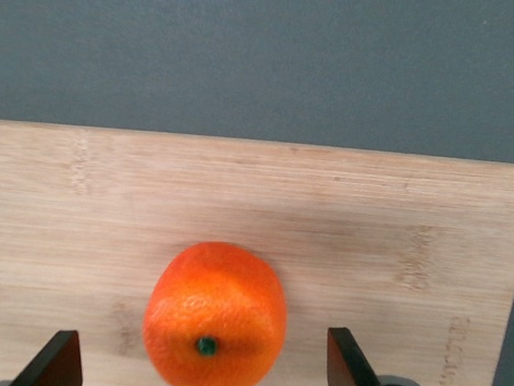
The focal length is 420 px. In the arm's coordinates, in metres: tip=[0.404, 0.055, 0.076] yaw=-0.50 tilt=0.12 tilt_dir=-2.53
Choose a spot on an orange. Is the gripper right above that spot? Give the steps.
Orange: pixel (215, 316)
Going straight down, the gripper lands at: (209, 336)
Error right in the picture ≈ 0.002 m
Error up in the picture ≈ 0.009 m
Picture right, in the arm's axes = (cos(yaw), sin(yaw)) = (cos(-0.50), sin(-0.50)) = (0.878, -0.479)
Picture up, in the arm's axes = (-sin(yaw), cos(yaw)) = (0.479, 0.878)
Move = error right × picture right + error up × picture up = 0.002 × (0.878, -0.479) + 0.009 × (0.479, 0.878) = (0.006, 0.007) m
Goal = tip + move = (0.404, 0.055) + (0.006, 0.007) = (0.410, 0.062) m
Length of the move = √(0.006² + 0.007²) = 0.009 m
Lined up (within 0.02 m)? 0.009 < 0.02, so yes
